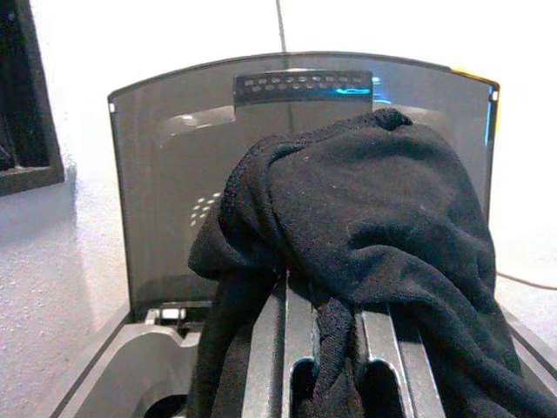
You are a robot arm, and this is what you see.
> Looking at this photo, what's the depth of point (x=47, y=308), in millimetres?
roughly 484 mm
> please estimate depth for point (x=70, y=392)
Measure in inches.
roughly 12.0 in
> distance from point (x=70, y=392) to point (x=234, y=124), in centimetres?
roughly 29.1 cm
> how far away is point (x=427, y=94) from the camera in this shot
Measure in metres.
roughly 0.372 m
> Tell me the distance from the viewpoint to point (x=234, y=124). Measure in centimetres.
roughly 38.0 cm
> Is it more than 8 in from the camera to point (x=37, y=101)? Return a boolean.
true
